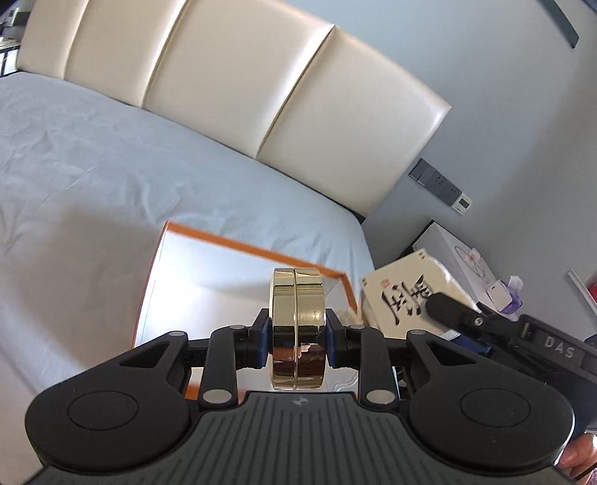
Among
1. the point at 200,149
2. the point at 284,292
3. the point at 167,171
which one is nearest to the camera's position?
the point at 284,292

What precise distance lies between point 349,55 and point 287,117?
27.5cm

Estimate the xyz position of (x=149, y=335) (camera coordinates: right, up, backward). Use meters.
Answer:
(-0.199, -0.118, -0.325)

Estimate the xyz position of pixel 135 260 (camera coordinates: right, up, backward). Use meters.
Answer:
(-0.263, -0.020, -0.397)

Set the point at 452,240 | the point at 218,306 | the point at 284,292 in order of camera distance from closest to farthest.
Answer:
1. the point at 284,292
2. the point at 218,306
3. the point at 452,240

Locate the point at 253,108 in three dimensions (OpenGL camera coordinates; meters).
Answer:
(-0.136, 0.432, -0.777)

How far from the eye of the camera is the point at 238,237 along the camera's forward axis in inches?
22.43

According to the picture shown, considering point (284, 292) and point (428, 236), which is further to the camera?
point (428, 236)

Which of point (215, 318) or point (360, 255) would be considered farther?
point (360, 255)

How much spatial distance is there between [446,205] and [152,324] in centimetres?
112.1

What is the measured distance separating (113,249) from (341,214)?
0.70m

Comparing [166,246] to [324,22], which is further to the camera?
[324,22]

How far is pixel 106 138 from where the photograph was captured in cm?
57.0

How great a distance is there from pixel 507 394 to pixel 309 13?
3.027ft

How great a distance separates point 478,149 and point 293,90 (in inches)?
29.34

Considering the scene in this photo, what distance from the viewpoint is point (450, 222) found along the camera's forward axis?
1.09 m

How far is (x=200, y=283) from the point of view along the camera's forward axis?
41.5 cm

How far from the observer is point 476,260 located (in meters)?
0.99

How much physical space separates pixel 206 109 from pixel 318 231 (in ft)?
1.73

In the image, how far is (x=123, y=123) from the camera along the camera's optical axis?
65.8 cm

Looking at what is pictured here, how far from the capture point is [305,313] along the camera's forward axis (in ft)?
0.41

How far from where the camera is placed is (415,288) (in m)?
0.20

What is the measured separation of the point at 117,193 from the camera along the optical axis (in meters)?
0.47
